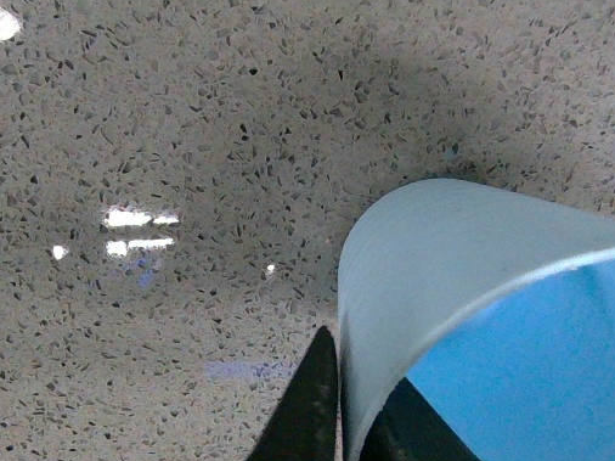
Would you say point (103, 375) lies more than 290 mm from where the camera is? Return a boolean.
false

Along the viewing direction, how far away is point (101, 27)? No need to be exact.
approx. 126 mm

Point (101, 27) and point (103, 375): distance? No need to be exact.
approx. 100 mm

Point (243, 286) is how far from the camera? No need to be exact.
approx. 148 mm

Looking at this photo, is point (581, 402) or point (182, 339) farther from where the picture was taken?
point (182, 339)

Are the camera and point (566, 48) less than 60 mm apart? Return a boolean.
false

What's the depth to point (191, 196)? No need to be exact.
approx. 140 mm

